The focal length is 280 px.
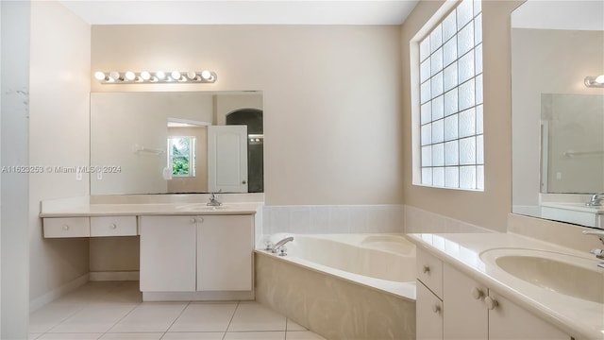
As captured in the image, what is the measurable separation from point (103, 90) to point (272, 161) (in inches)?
72.4

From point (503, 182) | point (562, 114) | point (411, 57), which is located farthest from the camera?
point (411, 57)

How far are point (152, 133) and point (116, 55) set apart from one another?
85 cm

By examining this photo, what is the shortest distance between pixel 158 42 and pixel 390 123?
2.45 metres

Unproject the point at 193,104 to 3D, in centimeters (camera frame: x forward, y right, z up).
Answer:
(285, -108, 66)

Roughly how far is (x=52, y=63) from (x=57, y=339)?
83.3 inches

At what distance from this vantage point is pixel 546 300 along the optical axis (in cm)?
66

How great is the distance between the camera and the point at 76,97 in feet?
8.73

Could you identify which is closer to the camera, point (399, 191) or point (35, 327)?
point (35, 327)

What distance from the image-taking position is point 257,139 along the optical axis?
2.83 metres

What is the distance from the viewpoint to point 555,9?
124 cm

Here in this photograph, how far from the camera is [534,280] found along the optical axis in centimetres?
103

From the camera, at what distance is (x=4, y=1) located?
1.48 ft

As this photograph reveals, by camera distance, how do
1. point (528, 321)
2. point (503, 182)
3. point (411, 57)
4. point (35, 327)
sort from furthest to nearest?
point (411, 57)
point (35, 327)
point (503, 182)
point (528, 321)

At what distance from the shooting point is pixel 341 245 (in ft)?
8.40

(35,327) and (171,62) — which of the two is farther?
(171,62)

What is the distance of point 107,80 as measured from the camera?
9.21 ft

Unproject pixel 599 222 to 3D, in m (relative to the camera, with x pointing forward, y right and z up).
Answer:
(1.04, 1.09, -0.19)

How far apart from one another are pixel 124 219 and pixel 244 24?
2110 millimetres

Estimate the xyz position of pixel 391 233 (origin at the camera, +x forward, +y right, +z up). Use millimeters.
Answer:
(2799, 879, -628)

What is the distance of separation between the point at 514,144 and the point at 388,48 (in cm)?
178

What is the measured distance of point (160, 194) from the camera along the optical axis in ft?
9.37
